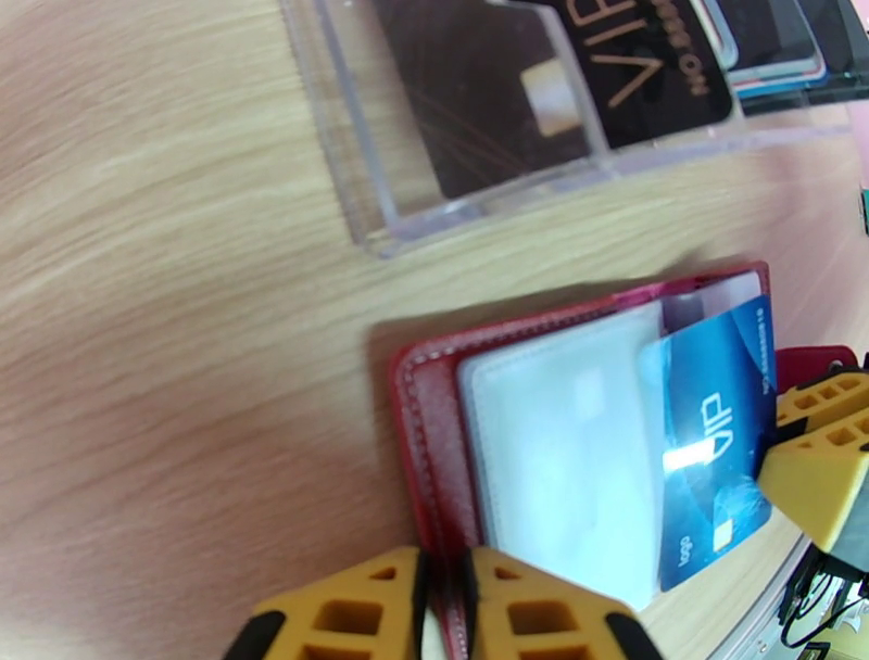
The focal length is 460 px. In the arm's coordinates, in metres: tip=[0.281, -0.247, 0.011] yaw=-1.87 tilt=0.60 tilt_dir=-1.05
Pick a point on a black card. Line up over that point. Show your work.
Black card: at (608, 55)
Spot straight below the gripper: (445, 560)
Error right in the image: about 0.004 m
Error up in the image: about 0.090 m
Image right, in the arm's axes = (cos(yaw), sin(yaw)) = (cos(-1.87), sin(-1.87)) = (-0.295, -0.956)
Image up, in the arm's axes = (-sin(yaw), cos(yaw)) = (0.956, -0.295)
Move = error right * image right + error up * image up = 0.004 * (-0.295, -0.956) + 0.090 * (0.956, -0.295) = (0.085, -0.030) m
New position = tip + move = (0.281, -0.247) + (0.085, -0.030) = (0.366, -0.277) m
Distance to move = sqrt(0.085^2 + (-0.030)^2) = 0.090 m
Lined up already (within 0.02 m)? 0.090 >= 0.02, so no
